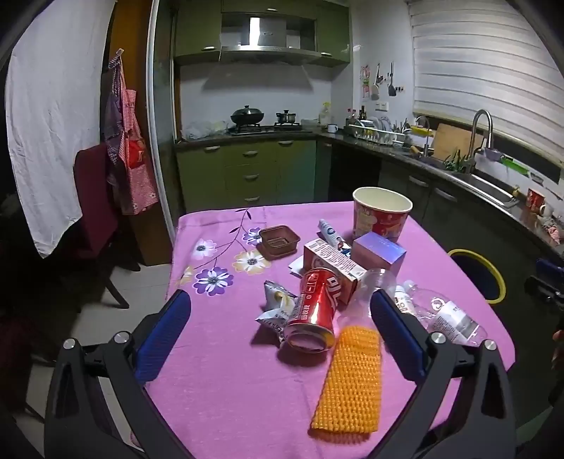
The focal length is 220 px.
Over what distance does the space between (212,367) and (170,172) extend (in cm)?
156.7

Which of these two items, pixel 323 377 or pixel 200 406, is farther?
pixel 323 377

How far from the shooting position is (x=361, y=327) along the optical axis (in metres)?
0.244

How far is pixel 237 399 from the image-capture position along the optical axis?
0.192m

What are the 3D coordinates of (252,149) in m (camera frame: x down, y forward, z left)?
(-0.715, 1.790, 0.238)

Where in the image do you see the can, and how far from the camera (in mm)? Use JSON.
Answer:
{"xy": [314, 311], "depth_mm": 234}

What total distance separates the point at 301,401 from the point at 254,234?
1.200 feet

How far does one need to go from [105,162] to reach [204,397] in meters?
1.291

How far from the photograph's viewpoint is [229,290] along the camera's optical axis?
350mm

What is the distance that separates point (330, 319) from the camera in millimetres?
237

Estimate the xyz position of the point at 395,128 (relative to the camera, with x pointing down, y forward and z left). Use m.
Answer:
(-0.867, 1.487, -0.973)

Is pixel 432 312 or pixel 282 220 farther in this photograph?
pixel 282 220

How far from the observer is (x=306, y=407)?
185 mm

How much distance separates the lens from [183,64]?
1.559 meters

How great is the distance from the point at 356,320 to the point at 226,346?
17.6 centimetres

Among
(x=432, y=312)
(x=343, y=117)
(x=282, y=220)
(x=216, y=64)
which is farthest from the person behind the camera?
(x=343, y=117)

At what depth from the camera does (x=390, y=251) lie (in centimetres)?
30.9

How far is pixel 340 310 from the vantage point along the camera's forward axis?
1.014 feet
